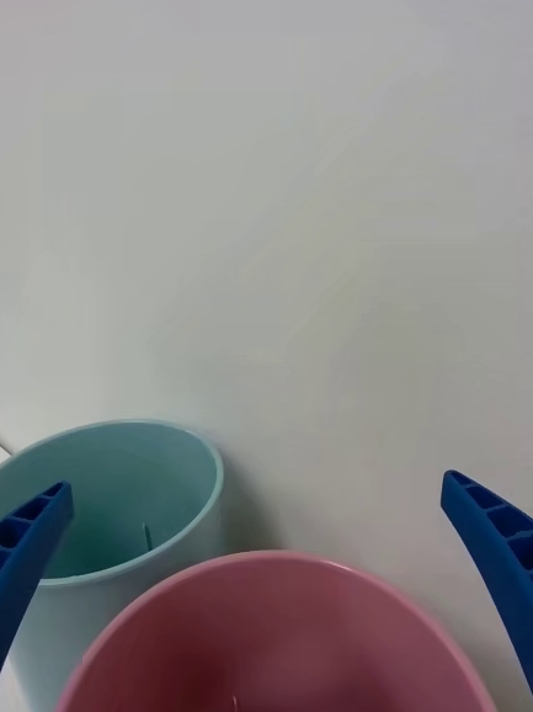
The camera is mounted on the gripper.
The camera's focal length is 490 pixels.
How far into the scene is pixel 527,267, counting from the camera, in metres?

0.188 metres.

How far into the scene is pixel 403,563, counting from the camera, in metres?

0.283 metres.

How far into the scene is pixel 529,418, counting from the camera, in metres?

0.207 metres.

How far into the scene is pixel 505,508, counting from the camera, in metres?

0.119 metres.

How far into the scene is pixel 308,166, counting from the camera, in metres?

0.238 metres.

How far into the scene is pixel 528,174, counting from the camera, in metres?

0.178 metres.

